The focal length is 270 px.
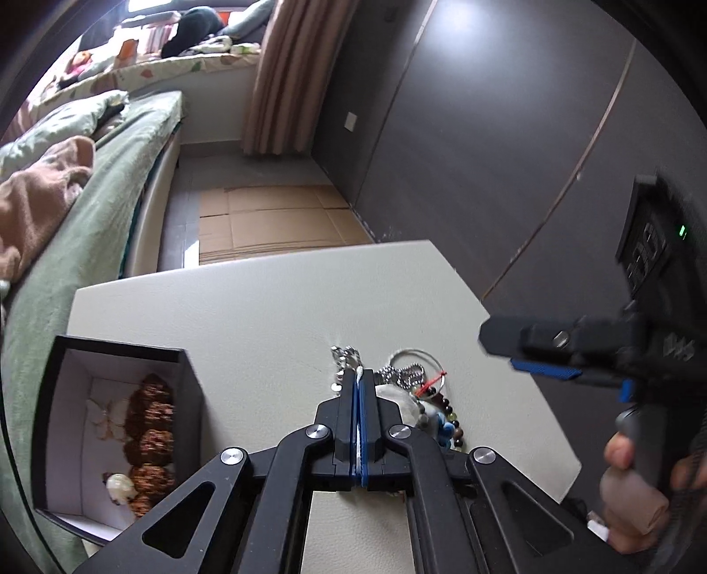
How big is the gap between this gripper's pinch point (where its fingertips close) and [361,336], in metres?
0.103

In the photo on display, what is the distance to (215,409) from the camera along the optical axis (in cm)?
15.8

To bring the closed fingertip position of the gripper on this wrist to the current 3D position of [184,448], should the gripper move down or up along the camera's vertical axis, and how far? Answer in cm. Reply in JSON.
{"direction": "down", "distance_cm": 3.6}

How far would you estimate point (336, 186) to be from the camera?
1.314m

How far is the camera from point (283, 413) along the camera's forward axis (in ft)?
0.567

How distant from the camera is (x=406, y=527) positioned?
138 mm

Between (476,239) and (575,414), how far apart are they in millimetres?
522

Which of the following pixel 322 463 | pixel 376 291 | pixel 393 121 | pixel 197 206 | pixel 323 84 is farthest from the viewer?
pixel 323 84

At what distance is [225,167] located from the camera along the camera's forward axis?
1.201m

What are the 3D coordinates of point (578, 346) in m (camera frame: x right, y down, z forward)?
(0.083, 0.015, 0.076)

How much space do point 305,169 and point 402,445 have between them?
5.173 ft

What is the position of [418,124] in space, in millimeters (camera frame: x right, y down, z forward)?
(208, -612, 743)

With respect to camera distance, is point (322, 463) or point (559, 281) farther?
point (559, 281)

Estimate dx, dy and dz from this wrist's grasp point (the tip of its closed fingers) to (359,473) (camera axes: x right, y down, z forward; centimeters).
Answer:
(0.1, 1.5, -6.0)

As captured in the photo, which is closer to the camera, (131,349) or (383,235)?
(131,349)

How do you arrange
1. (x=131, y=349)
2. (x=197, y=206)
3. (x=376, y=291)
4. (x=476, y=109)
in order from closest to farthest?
(x=131, y=349) → (x=376, y=291) → (x=476, y=109) → (x=197, y=206)

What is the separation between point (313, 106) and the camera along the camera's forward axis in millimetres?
1198

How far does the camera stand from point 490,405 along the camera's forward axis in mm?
218

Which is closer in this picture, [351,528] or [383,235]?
[351,528]

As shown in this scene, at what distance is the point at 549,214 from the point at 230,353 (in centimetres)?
64.0

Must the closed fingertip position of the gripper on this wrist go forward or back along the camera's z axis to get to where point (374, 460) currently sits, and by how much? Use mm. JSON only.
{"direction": "back", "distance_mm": 58}

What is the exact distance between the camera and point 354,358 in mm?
213

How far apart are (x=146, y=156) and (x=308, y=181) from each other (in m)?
0.934

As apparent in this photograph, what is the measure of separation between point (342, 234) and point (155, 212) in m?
0.706

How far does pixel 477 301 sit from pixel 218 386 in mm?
285

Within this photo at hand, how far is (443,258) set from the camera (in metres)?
0.339

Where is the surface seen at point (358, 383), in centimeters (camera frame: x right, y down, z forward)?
(0.1, 3.3, 11.7)
